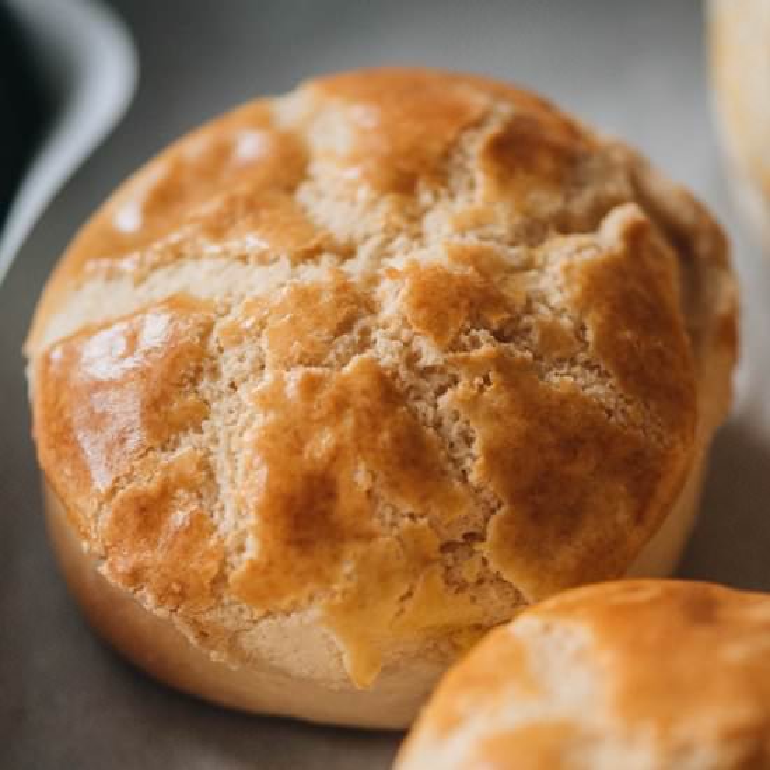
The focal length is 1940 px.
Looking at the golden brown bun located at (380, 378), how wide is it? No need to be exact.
10 centimeters
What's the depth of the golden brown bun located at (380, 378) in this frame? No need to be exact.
26 centimeters
